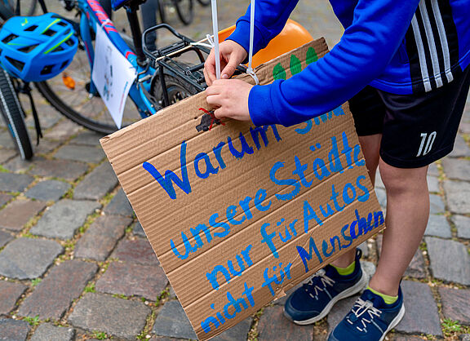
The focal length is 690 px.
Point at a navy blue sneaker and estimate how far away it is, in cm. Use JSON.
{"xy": [323, 293], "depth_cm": 147.2}
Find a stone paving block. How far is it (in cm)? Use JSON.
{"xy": [58, 290], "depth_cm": 154.4}
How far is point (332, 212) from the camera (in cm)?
126.7
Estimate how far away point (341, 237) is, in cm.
128.2
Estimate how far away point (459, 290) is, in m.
1.52
